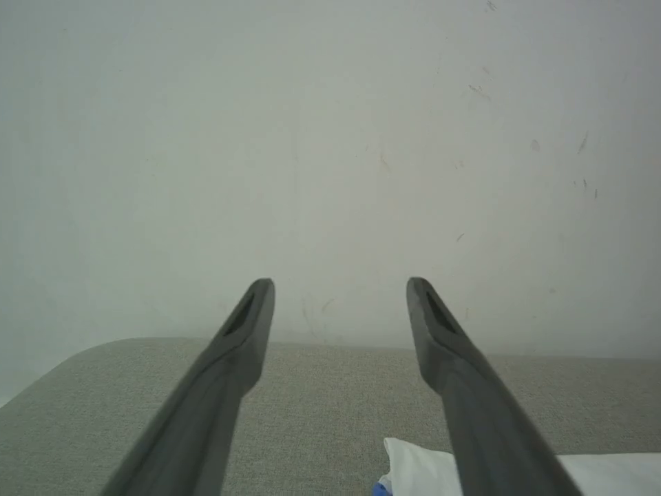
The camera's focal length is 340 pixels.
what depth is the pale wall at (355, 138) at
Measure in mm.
460 mm
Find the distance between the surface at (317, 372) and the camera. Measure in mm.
361 mm
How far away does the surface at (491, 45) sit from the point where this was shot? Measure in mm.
402 mm
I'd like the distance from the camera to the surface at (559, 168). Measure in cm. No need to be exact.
43 cm
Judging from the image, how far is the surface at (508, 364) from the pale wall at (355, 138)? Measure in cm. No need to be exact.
34 cm
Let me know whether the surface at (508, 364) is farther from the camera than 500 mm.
no
